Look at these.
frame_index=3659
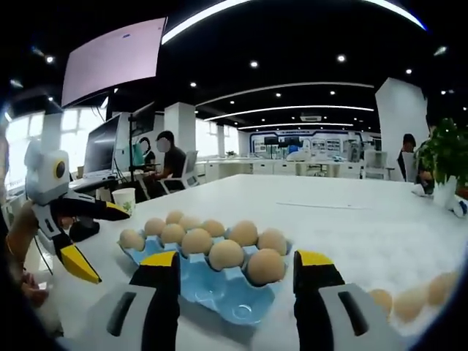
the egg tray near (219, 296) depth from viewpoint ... 4.7 inches
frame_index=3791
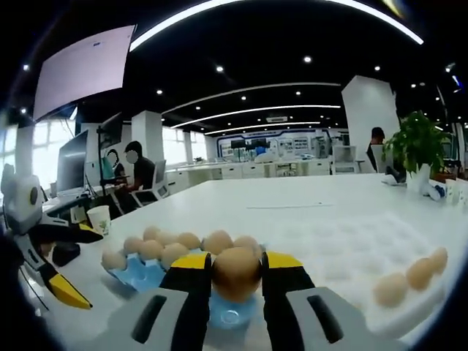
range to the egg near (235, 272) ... 3.6 inches
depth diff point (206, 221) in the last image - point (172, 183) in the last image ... -114.1 inches
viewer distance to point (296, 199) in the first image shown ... 19.7 inches
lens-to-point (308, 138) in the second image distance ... 201.9 inches
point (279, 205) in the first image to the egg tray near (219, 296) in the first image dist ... 14.2 inches
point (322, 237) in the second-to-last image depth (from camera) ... 7.8 inches
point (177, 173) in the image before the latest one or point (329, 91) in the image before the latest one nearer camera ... point (177, 173) in the image before the latest one
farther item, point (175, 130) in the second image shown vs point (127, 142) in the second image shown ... point (175, 130) in the second image shown
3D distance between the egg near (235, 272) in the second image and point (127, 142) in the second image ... 218.9 inches
